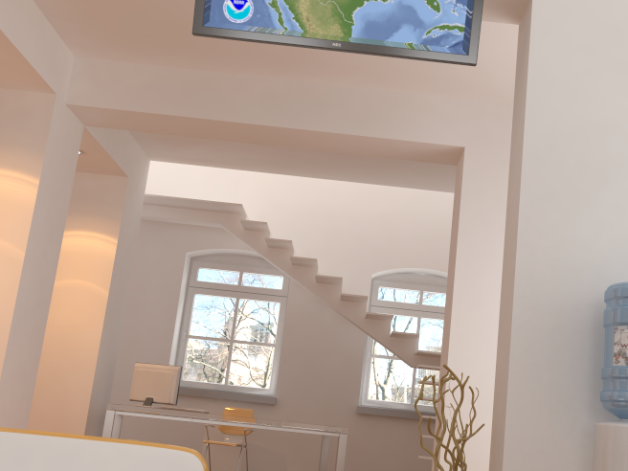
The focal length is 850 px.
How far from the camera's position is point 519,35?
14.8 ft

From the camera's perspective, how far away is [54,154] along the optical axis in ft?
21.9

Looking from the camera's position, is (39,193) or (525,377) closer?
(525,377)

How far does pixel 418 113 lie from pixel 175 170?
4832mm

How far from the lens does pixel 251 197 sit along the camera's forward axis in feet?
35.0

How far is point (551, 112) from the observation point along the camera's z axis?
4.08m

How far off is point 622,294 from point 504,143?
3253mm

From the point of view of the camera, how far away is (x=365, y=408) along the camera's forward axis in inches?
393

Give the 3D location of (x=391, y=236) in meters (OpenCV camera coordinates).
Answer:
(0.96, 0.02, 10.50)

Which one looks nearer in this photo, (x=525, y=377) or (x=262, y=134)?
(x=525, y=377)

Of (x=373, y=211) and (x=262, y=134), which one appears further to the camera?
(x=373, y=211)

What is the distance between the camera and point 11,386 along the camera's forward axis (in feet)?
20.8

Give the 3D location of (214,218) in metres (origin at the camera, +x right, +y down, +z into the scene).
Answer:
(-1.14, -0.19, 9.94)

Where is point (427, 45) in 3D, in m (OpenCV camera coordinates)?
(0.55, -0.92, 4.09)

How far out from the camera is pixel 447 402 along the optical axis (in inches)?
244

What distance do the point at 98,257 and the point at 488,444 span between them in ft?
14.5

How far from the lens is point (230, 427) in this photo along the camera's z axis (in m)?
9.62

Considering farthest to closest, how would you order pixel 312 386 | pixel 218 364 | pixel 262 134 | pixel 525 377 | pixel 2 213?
pixel 218 364, pixel 312 386, pixel 262 134, pixel 2 213, pixel 525 377

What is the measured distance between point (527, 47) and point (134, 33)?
3190mm

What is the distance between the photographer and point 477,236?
645 centimetres

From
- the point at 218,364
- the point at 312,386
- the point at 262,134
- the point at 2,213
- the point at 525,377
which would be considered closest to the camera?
the point at 525,377

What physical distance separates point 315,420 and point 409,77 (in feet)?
16.5

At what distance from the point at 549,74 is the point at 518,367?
1448mm
